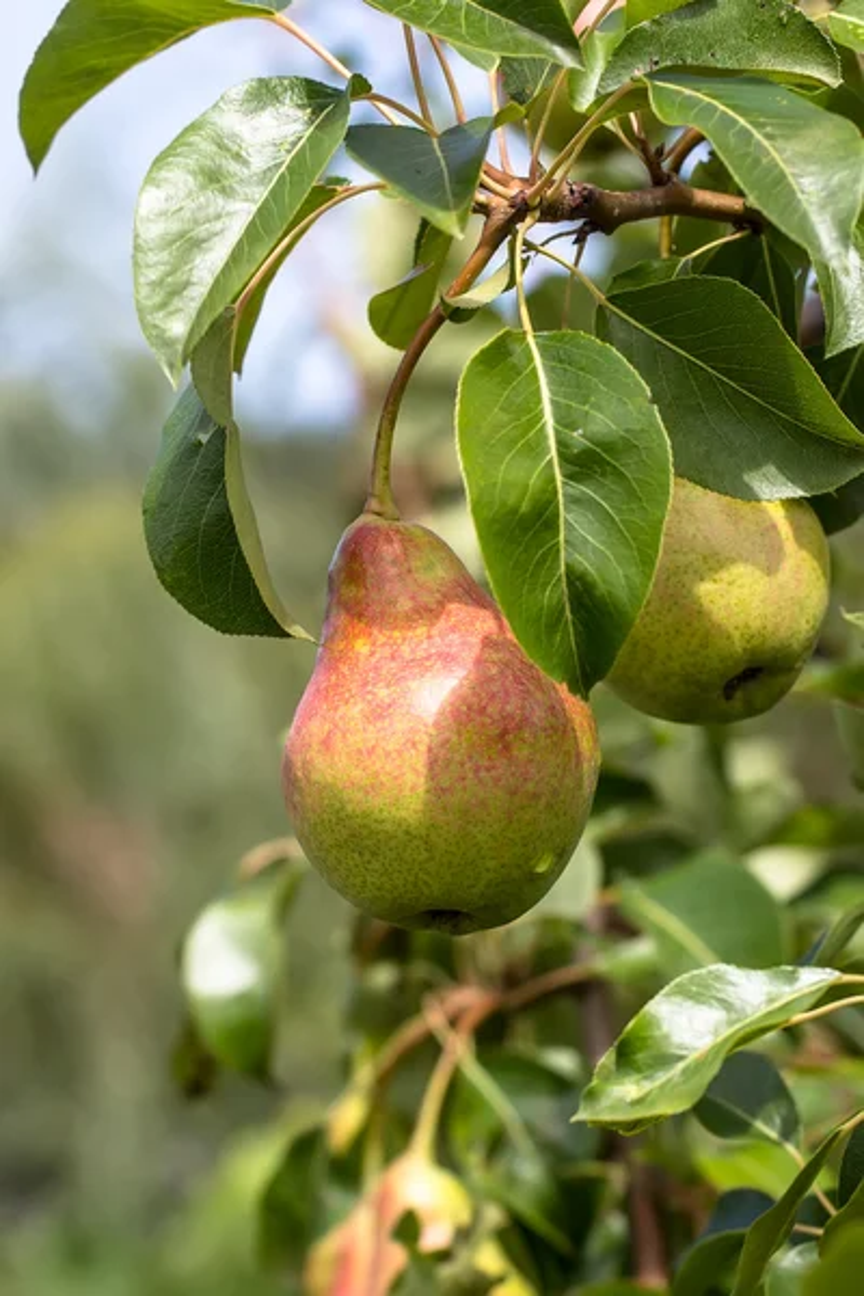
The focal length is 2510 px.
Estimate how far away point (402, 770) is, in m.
0.528
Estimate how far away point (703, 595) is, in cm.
58.5
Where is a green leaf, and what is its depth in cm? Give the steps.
Location: (564, 495)
Edges: (543, 335), (586, 690)
Apparent size = sqrt((586 - 543)^2 + (690 - 335)^2) = 358 px
Real size ≈ 7.3 cm
Depth = focal length * real size / apparent size = 2510 * 7.3 / 358 = 51.2 cm
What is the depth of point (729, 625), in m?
0.586
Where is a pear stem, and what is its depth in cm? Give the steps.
Location: (417, 351)
Edges: (366, 510), (517, 195)
Apparent size = sqrt((517 - 366)^2 + (510 - 195)^2) = 349 px
Real size ≈ 7.6 cm
Depth = focal length * real size / apparent size = 2510 * 7.6 / 349 = 54.7 cm
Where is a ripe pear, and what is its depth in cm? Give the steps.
Location: (430, 744)
Edges: (374, 515), (478, 925)
Apparent size = sqrt((478 - 374)^2 + (925 - 515)^2) = 423 px
Real size ≈ 9.1 cm
Depth = focal length * real size / apparent size = 2510 * 9.1 / 423 = 54.0 cm
